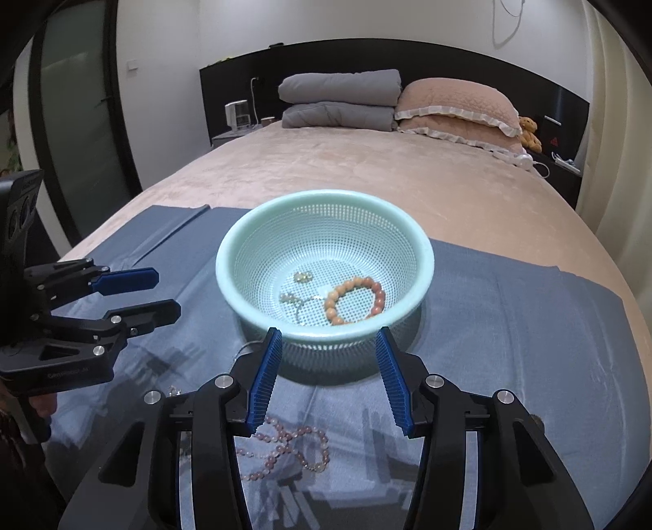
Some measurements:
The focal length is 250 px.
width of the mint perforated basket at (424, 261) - 8.7 inches
